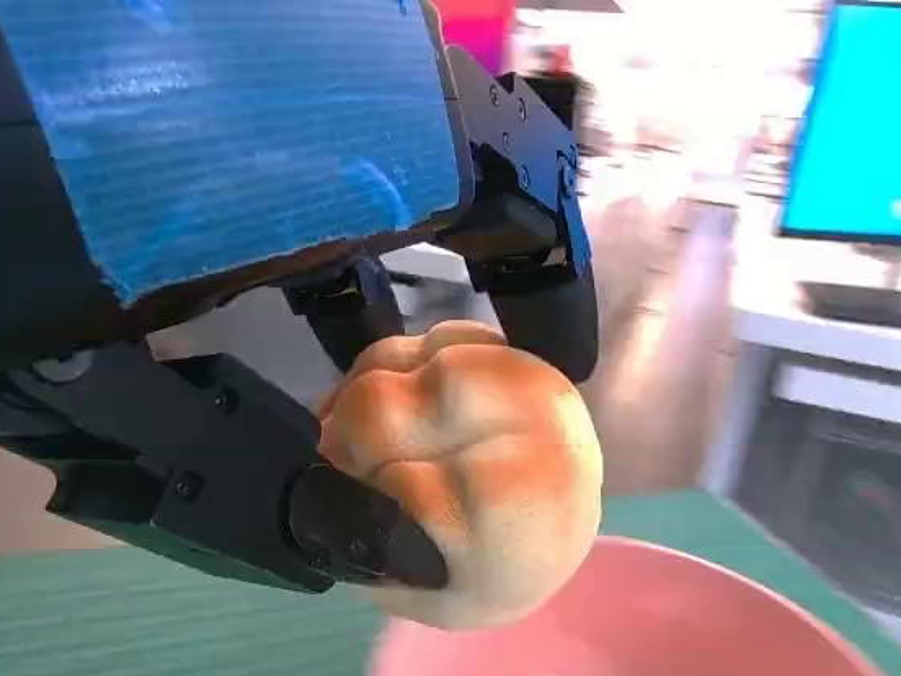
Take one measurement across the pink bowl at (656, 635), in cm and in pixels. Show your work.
Physical span: about 19.7 cm
Opposite edges: (372, 660), (865, 660)
Span in pixels = 865 - 372 = 493 px
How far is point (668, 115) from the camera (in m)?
4.25
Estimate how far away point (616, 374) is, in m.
2.59
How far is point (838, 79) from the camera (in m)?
0.94
